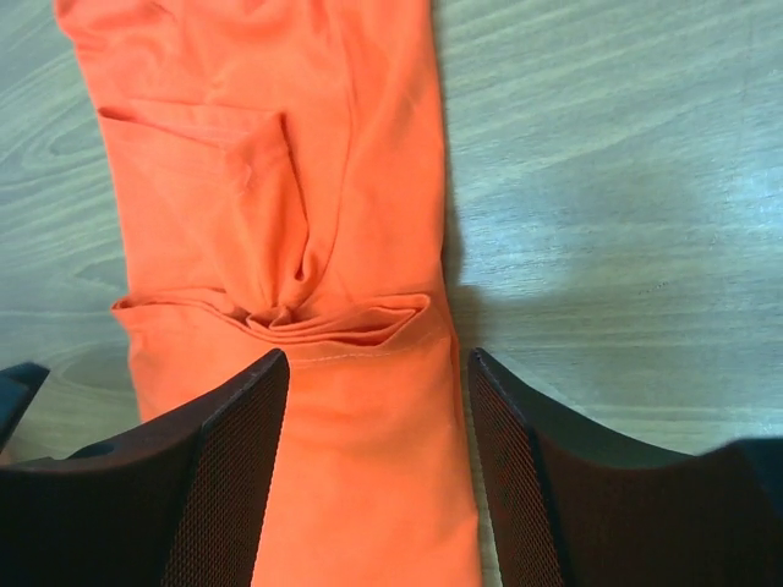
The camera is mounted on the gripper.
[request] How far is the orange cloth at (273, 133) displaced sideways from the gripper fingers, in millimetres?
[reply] 50 millimetres left to line up with the orange cloth at (273, 133).
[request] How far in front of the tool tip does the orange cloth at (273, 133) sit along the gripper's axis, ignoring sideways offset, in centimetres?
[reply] Roughly 12.3 centimetres.
